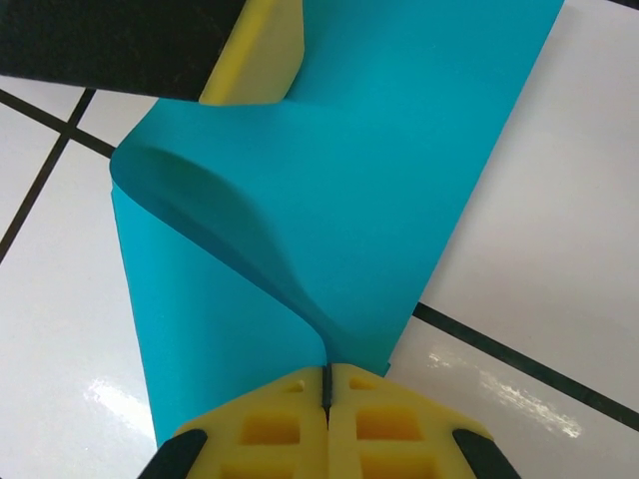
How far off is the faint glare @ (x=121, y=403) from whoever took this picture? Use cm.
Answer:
about 11.1 centimeters
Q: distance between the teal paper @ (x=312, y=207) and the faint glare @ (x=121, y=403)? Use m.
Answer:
about 0.078 meters
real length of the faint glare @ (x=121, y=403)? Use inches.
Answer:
about 0.9 inches
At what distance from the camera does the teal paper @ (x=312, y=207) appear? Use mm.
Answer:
about 107 millimeters
